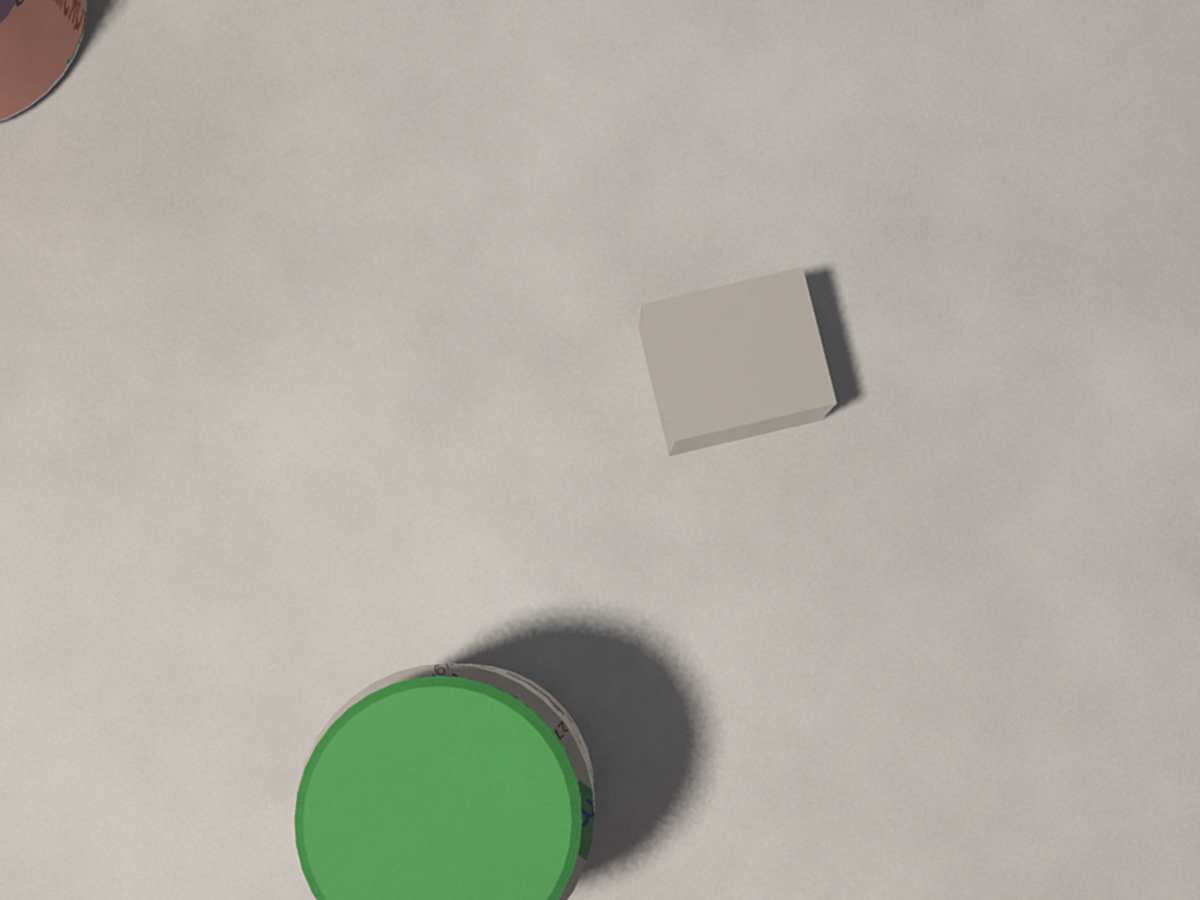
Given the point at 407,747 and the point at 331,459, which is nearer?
the point at 407,747

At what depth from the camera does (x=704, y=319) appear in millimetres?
483

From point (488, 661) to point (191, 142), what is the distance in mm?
151

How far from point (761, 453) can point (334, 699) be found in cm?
12.2

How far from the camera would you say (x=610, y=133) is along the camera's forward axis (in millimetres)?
523

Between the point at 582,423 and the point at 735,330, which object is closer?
the point at 735,330

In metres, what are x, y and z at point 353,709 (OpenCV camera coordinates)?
(-0.048, 0.050, 0.402)

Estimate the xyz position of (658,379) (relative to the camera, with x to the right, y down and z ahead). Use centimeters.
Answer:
(1.4, -1.7, 48.6)

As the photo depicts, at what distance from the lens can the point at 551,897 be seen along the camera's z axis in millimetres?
397

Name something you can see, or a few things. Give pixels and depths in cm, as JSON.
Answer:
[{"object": "block", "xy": [736, 361], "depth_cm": 48.2}]

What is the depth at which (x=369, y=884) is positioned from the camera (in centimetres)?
39.7

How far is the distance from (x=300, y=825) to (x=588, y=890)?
0.403ft

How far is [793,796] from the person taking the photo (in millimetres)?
506

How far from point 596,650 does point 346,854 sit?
12.5 cm

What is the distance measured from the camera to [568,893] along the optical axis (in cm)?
41.6

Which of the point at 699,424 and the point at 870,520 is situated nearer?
the point at 699,424

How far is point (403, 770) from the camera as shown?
39.9 centimetres

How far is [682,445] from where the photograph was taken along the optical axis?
1.622ft
